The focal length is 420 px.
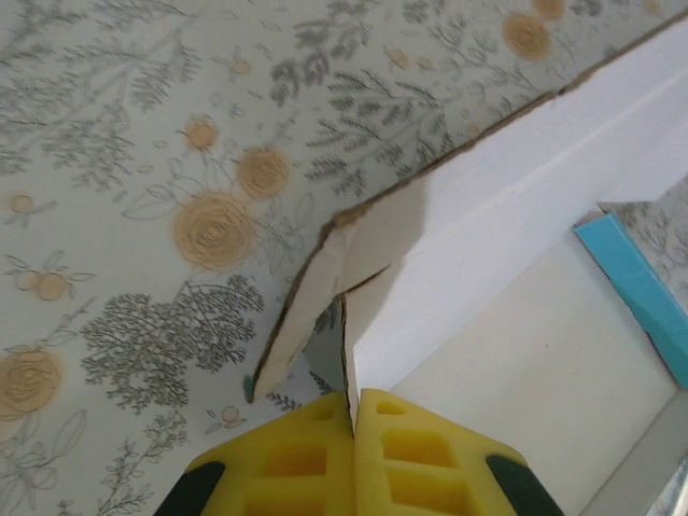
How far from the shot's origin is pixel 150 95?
0.22 metres

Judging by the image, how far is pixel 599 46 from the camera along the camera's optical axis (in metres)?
0.32

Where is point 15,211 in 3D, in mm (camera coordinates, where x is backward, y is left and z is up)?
(-196, 154, 22)

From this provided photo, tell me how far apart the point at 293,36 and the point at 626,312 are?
269mm

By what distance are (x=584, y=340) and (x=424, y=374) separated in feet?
0.35

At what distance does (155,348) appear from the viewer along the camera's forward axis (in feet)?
0.65

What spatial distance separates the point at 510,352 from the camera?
0.24 m

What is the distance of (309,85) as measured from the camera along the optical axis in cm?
24.8

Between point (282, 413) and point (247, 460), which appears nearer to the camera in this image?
point (247, 460)

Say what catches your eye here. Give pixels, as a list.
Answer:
- thin card [483, 247]

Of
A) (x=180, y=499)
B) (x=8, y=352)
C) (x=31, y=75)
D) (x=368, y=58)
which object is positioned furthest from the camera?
(x=368, y=58)

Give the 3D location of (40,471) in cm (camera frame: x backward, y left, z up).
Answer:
(-17.9, 13.0, -9.1)

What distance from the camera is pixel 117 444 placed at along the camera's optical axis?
187 millimetres

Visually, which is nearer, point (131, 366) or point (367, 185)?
point (131, 366)

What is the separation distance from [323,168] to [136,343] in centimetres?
13.2

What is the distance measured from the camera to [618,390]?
25.0cm

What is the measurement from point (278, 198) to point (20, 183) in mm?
122

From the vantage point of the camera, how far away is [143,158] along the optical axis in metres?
0.22
